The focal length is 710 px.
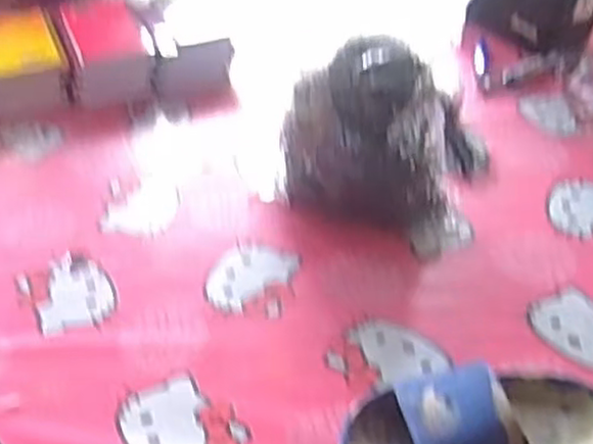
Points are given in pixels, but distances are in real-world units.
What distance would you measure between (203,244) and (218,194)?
0.076m

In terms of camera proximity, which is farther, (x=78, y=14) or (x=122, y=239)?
(x=78, y=14)

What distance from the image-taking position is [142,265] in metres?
0.587

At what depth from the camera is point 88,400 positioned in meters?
0.479

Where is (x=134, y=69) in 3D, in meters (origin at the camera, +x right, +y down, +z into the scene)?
(-0.180, -0.169, 0.779)

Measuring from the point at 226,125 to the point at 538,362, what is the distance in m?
0.399

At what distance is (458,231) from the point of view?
2.129 ft

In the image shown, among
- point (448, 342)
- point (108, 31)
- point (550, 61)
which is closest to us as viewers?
point (448, 342)

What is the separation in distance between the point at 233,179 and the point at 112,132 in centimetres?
14.9

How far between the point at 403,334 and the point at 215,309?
0.475 feet

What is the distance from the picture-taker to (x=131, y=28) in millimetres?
826

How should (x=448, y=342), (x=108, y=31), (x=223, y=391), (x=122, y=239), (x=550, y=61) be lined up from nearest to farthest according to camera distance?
(x=223, y=391) < (x=448, y=342) < (x=122, y=239) < (x=108, y=31) < (x=550, y=61)

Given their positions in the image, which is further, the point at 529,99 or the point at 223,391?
the point at 529,99

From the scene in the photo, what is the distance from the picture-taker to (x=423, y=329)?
0.563 metres

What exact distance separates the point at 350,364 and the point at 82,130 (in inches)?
15.53

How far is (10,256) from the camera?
58.6 cm

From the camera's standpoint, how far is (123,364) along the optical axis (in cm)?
50.4

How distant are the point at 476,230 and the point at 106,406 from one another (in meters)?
0.363

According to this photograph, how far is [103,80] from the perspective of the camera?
2.519 ft

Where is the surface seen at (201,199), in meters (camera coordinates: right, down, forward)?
(-0.090, -0.021, 0.665)

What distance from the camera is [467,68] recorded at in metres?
0.852

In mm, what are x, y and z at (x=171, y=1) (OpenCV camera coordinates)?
(-313, -547, 1763)

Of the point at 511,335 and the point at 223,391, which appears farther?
the point at 511,335
